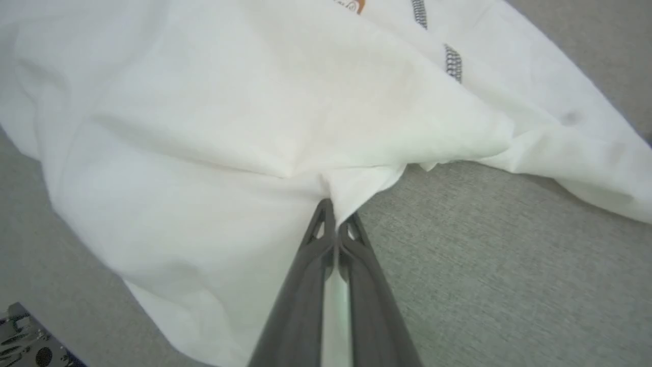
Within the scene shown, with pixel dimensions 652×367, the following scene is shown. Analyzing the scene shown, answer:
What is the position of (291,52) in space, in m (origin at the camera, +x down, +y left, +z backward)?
(-0.071, 0.018, -0.136)

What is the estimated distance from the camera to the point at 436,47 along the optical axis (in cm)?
13.6

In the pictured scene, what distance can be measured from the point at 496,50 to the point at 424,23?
0.045m

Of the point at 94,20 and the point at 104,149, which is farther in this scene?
the point at 94,20

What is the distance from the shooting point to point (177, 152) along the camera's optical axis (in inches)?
4.97

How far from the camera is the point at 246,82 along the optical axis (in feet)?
0.441

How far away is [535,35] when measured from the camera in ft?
0.464

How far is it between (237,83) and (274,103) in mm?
24

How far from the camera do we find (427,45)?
0.136 meters

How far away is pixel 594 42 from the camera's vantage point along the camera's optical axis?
14.2 cm

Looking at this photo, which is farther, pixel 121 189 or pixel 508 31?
pixel 508 31

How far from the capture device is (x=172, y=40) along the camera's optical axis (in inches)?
5.55

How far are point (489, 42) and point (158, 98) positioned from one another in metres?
0.187

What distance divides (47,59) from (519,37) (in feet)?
0.920

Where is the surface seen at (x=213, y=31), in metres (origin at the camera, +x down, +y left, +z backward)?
(-0.087, 0.064, -0.142)

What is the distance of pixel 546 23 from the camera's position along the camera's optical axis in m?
0.147

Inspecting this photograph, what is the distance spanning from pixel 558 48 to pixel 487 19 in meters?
0.044

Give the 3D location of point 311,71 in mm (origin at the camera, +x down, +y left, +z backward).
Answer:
(-59, 7, -133)

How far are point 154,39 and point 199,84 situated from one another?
0.149 ft

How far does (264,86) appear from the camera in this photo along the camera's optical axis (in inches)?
5.27
